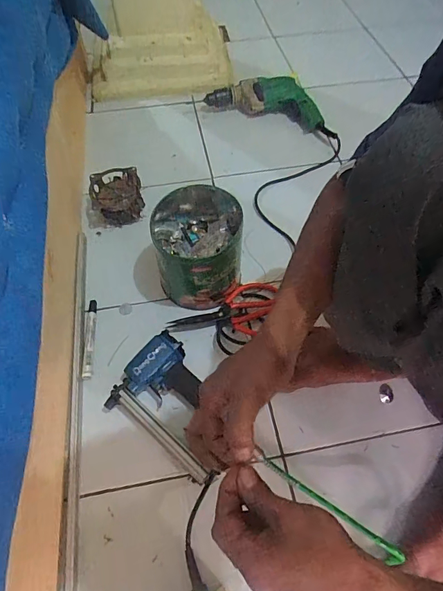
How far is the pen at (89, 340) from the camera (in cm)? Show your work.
Opposite edges: (92, 300), (85, 380)
True size parallel to the image plane ≈ 13.4 cm
Size in pixels = √((92 - 85)² + (380 - 300)²) = 80 px
Focal length ≈ 390 px
Distance from the camera = focal length · true size / size in pixels = 390 · 13.4 / 80 = 65.3 cm
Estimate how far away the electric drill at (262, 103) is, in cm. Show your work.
Opposite edges: (202, 100), (338, 136)
True size parallel to the image plane ≈ 34.4 cm
Size in pixels = √((338 - 202)² + (136 - 100)²) = 141 px
Distance from the camera = focal length · true size / size in pixels = 390 · 34.4 / 141 = 95.1 cm
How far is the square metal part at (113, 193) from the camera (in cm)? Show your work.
Opposite edges: (117, 168), (117, 227)
True size parallel to the image plane ≈ 12.1 cm
Size in pixels = 227 - 168 = 59 px
Distance from the camera = focal length · true size / size in pixels = 390 · 12.1 / 59 = 80.0 cm
